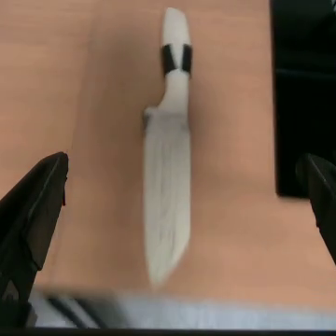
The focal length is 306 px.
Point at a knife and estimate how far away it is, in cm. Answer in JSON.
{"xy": [169, 201], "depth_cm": 28.3}
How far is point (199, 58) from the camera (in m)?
0.356
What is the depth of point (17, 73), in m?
0.333
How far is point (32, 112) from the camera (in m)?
0.318
